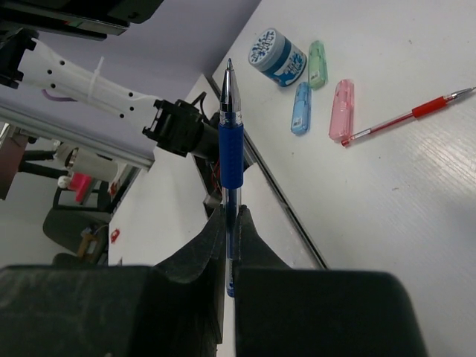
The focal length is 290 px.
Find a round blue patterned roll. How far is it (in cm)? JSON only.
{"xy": [273, 56], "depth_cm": 43.4}
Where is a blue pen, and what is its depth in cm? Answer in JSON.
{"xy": [230, 128], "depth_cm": 11.5}
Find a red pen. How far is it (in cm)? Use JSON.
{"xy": [439, 103], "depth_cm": 28.2}
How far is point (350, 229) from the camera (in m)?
0.320
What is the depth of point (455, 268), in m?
0.238
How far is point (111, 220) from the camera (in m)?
1.011
